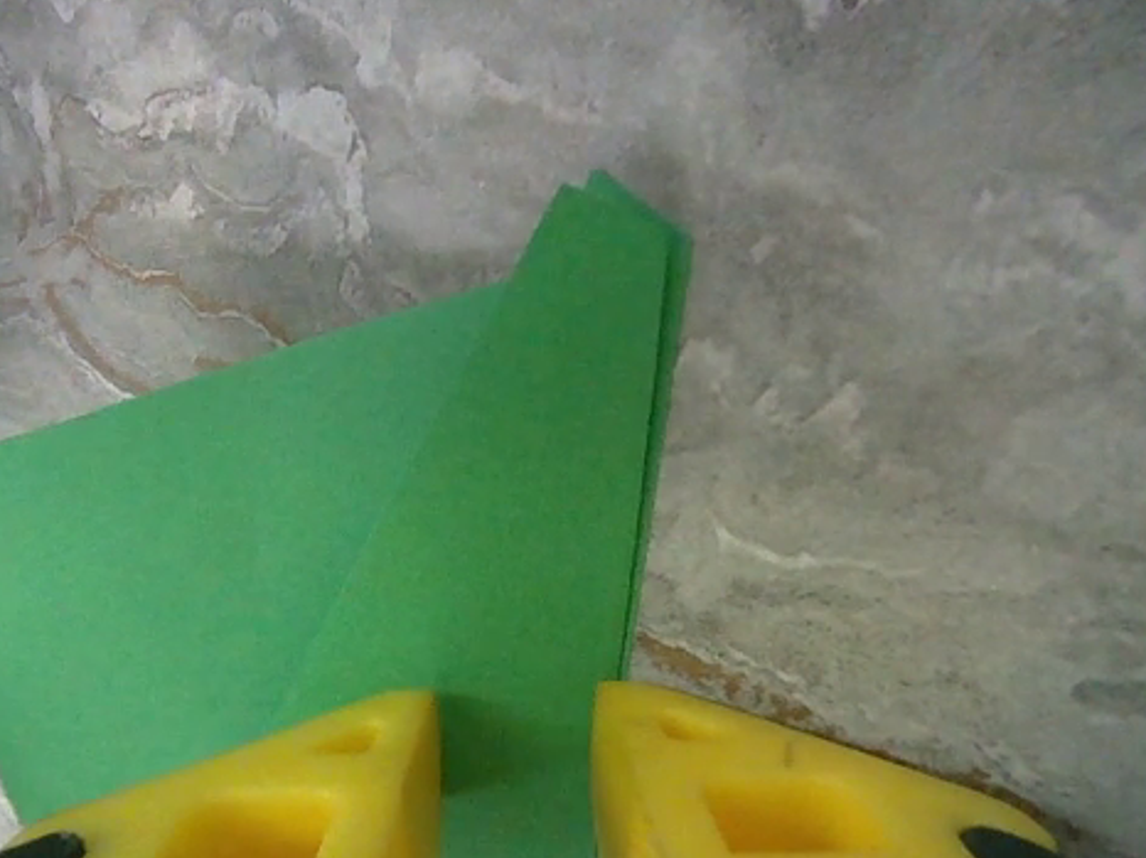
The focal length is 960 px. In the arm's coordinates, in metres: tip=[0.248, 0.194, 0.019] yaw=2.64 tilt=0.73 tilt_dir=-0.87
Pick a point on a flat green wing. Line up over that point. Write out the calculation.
Flat green wing: pixel (461, 515)
Going straight down, the gripper lands at: (523, 730)
Gap right in the picture ~ -0.004 m
Gap up in the picture ~ 0.023 m
Picture right, in the arm's axes = (cos(yaw), sin(yaw)) = (cos(2.64), sin(2.64)) = (-0.877, 0.481)
Picture up, in the arm's axes = (-sin(yaw), cos(yaw)) = (-0.481, -0.877)
Move = gap right * picture right + gap up * picture up = -0.004 * (-0.877, 0.481) + 0.023 * (-0.481, -0.877) = (-0.008, -0.022) m
New position = tip + move = (0.248, 0.194) + (-0.008, -0.022) = (0.240, 0.172) m
Length of the move = sqrt((-0.008)**2 + (-0.022)**2) = 0.023 m
Lined up already (within 0.02 m)? 0.023 >= 0.02, so no
